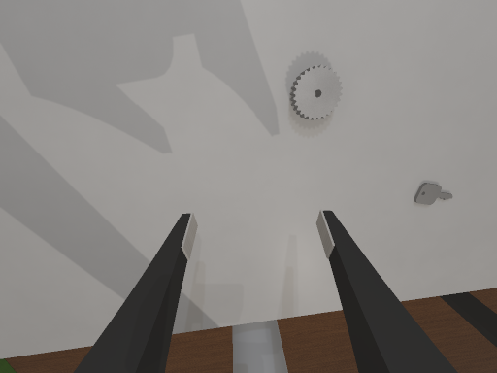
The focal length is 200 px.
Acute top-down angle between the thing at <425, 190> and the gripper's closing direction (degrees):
12°
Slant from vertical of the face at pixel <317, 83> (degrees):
90°
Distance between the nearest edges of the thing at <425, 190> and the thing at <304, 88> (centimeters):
13.5 centimeters
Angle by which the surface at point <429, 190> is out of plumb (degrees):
89°
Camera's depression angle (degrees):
69°
